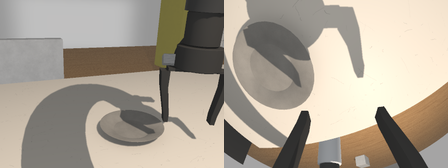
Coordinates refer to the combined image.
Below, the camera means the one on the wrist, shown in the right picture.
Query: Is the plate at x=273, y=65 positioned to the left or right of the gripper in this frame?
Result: Left.
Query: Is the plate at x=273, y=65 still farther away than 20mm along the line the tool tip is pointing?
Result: Yes.
